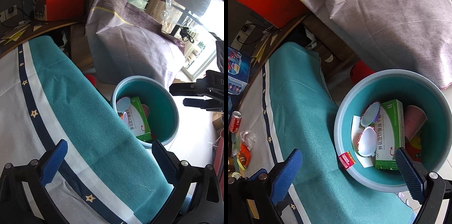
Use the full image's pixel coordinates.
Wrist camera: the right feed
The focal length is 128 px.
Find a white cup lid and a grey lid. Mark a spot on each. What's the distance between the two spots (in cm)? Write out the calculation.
White cup lid: at (368, 140), depth: about 29.5 cm
Grey lid: at (370, 114), depth: about 30.4 cm
Offset in the image plane: about 6.2 cm
Depth offset = 30.4 - 29.5 = 0.9 cm
Total distance = sqrt(offset in the image plane^2 + depth offset^2) = sqrt(6.2^2 + 0.9^2) = 6.3 cm
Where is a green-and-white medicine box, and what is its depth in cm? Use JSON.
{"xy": [389, 133], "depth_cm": 27.8}
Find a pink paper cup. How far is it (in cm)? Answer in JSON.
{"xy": [414, 120], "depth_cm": 29.3}
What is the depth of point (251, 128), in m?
0.35
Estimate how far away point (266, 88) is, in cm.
34.5
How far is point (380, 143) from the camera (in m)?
0.29
